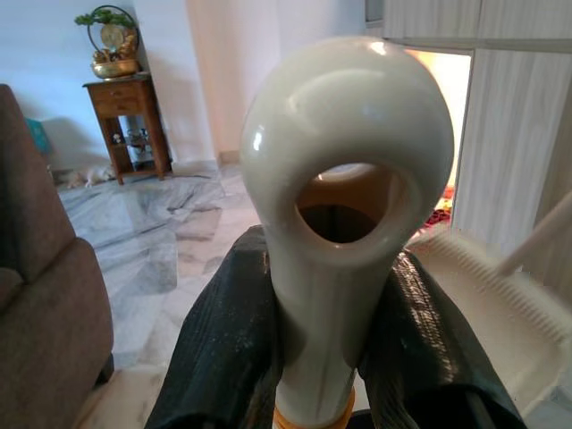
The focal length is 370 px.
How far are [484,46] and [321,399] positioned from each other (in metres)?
1.177

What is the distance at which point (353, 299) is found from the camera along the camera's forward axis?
0.062 m

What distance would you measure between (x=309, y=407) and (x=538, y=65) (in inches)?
37.91

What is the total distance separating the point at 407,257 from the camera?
0.258ft

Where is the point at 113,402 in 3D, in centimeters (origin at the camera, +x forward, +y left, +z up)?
(99.0, 47.6, -52.0)

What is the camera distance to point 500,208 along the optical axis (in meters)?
0.981

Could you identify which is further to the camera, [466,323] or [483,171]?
[483,171]

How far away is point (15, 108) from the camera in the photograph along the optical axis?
802 mm

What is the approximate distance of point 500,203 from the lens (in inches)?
38.55

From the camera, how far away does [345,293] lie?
61 millimetres

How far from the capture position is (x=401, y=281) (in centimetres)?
7.2

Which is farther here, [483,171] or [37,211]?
[483,171]

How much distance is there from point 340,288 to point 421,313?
0.016 metres

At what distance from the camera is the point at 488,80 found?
1002 mm

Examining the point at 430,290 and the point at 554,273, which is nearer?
the point at 430,290

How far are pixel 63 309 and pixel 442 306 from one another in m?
0.949

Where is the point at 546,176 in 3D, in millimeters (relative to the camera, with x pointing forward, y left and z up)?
(785, -559, 77)

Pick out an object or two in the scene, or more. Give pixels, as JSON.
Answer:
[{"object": "broom handle", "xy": [343, 197]}]
